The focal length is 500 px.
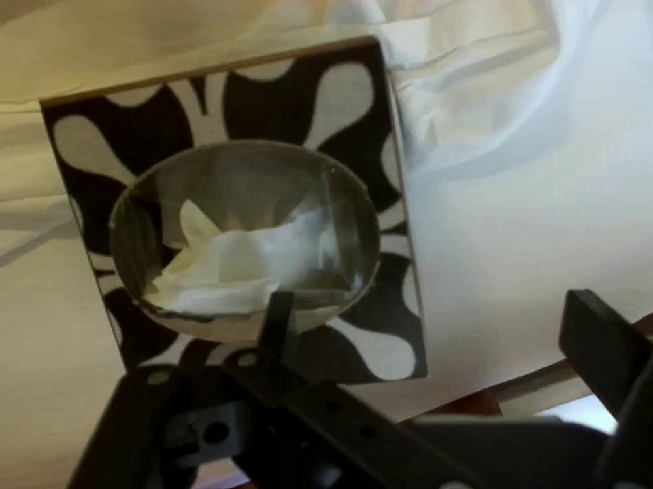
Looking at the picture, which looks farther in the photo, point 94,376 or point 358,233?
point 94,376

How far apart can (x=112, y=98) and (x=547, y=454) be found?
150 mm

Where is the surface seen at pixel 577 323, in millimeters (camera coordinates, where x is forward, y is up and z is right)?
(150, -24, 76)

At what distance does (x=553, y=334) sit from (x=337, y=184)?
0.718 ft

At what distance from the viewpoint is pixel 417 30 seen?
0.25m

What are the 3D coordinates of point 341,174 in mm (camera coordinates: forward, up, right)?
(155, 22, 5)

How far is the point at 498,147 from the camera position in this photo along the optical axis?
0.901 ft

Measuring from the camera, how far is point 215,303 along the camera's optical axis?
16.8cm

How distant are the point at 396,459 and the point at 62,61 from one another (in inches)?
12.06

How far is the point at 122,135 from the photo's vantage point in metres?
0.16

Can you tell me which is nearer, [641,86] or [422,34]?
[422,34]

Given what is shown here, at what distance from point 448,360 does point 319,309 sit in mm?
179

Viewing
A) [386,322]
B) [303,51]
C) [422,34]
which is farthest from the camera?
[422,34]

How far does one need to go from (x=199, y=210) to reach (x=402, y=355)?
83 mm

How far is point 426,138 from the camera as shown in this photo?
262 millimetres

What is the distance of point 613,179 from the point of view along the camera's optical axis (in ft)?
0.93

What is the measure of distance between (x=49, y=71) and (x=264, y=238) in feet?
0.72

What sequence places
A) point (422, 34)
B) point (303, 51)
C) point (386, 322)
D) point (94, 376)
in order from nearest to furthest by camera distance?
point (303, 51)
point (386, 322)
point (422, 34)
point (94, 376)

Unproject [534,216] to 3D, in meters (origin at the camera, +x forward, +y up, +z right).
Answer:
(0.285, 0.016, 0.120)

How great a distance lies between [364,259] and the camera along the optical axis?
0.16 metres

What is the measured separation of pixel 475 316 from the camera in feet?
1.00

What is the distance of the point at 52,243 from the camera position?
322 millimetres

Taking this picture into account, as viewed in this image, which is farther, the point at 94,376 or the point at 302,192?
the point at 94,376
